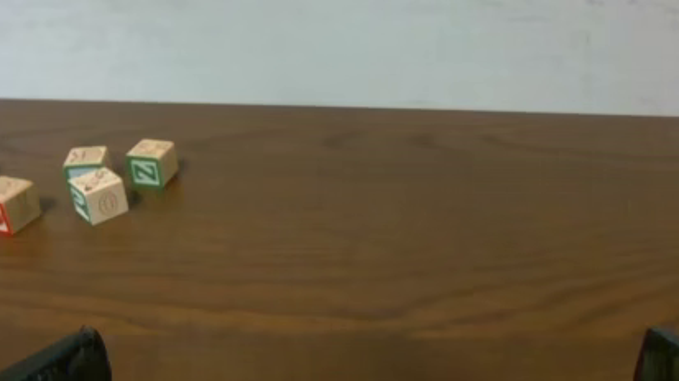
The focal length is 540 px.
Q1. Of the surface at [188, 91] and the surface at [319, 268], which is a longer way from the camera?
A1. surface at [188, 91]

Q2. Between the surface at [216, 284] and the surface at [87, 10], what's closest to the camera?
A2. surface at [216, 284]

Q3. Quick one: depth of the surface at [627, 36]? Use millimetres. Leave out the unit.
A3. 577

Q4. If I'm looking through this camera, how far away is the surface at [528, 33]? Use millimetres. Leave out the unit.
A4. 578

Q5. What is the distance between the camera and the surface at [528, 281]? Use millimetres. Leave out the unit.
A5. 365

